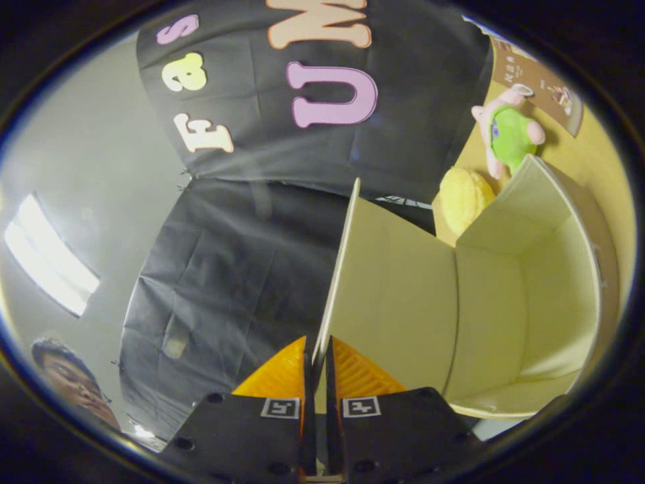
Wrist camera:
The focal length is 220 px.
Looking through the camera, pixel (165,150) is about 1091 mm away.
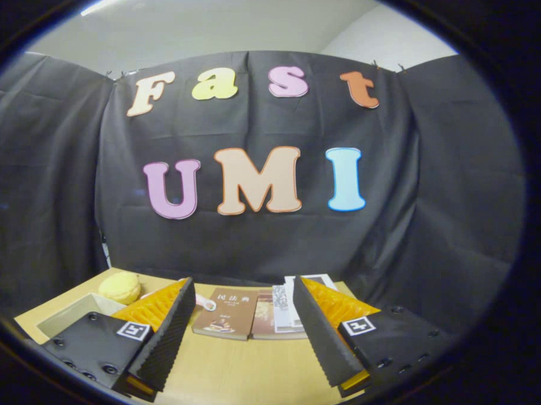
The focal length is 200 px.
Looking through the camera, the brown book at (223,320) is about 465 mm away.
